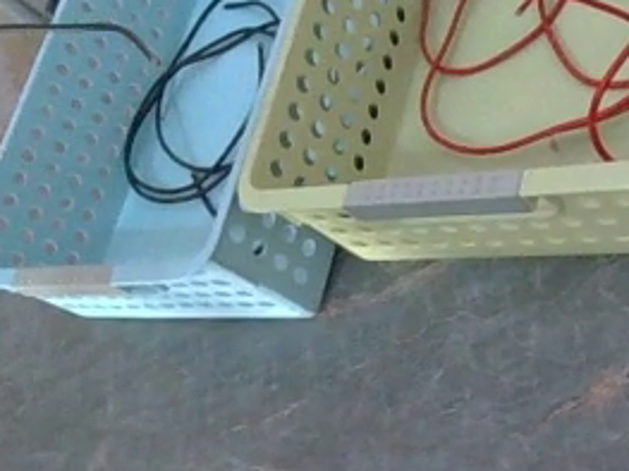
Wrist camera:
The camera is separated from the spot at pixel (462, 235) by 40.0 cm.
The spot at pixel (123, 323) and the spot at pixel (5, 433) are 10.7 cm apart.
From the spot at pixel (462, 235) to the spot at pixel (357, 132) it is 9.8 cm.
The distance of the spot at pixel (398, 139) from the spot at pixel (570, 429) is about 19.1 cm.
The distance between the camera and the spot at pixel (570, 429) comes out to 36.0 cm.
